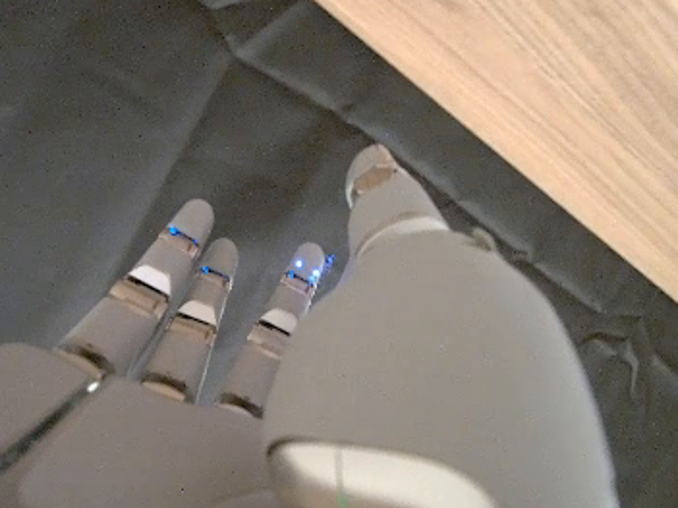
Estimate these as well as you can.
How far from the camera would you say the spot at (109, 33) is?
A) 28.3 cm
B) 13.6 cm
A

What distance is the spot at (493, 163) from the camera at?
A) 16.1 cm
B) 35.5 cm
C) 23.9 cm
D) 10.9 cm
B

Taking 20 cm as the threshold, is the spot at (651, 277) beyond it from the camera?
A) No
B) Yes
B

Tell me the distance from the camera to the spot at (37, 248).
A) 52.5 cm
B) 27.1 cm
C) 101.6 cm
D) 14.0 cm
B

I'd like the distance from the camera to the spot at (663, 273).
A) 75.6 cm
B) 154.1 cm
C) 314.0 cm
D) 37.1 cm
D

